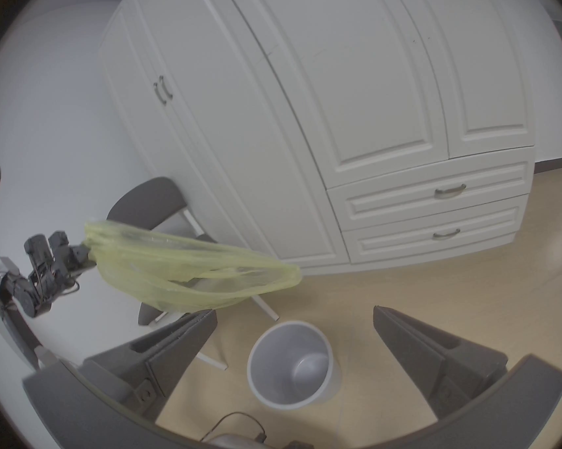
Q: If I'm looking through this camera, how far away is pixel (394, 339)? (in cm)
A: 6.5 cm
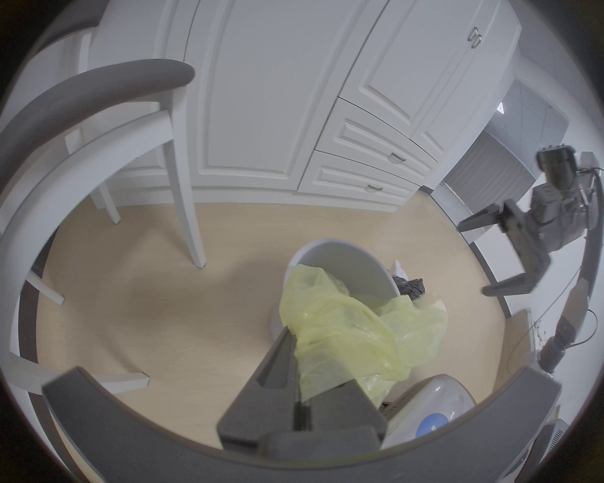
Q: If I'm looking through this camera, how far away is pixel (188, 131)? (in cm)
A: 31.9 cm
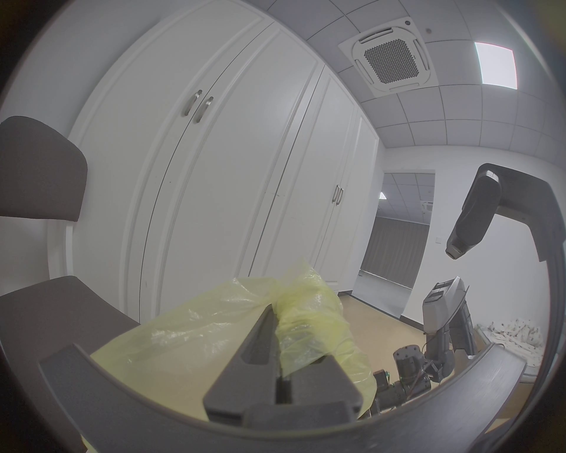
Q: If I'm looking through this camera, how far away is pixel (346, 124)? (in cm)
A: 80.2 cm
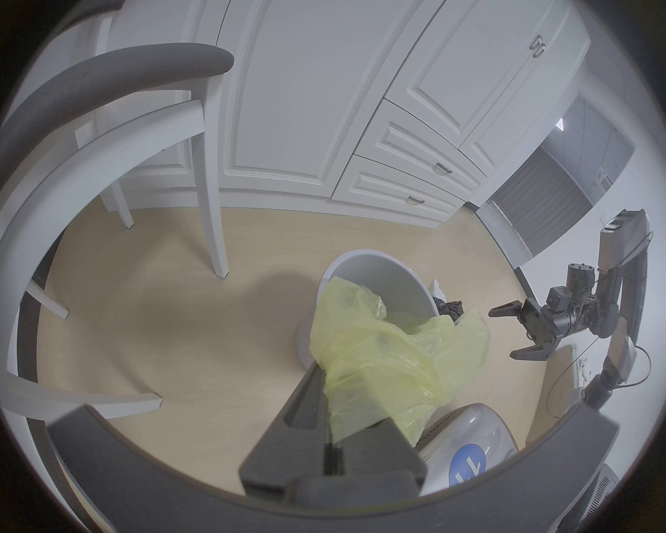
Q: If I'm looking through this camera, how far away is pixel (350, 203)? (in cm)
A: 68.2 cm
